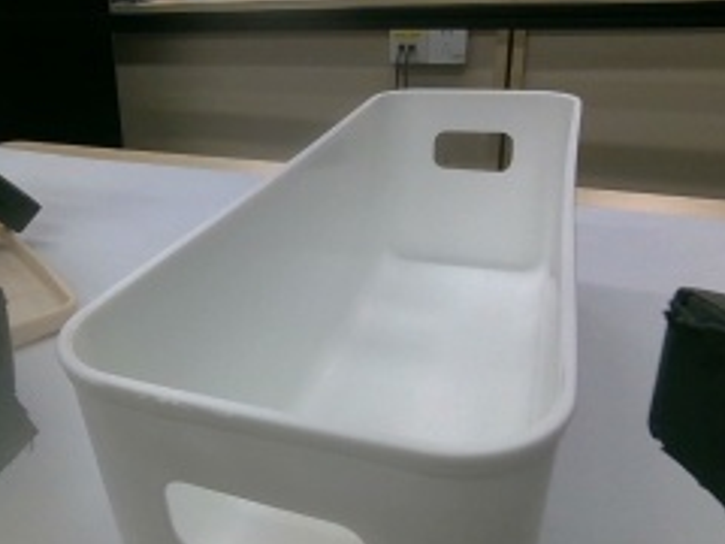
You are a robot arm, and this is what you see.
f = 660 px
What's the camera's distance to the wall socket at (424, 46)?
=> around 1.50 metres
Which of the two, the surface at (436, 64) or the surface at (421, 382), is further from the camera?
=> the surface at (436, 64)
Can you tell if the surface at (306, 110) is more than 0.9 metres away from the camera? Yes or no?
=> yes
What distance is the surface at (696, 40) from the camera at?
=> around 1.38 metres
Which one is closer to the lens, the surface at (327, 164) or the surface at (412, 457), in this image?
=> the surface at (412, 457)
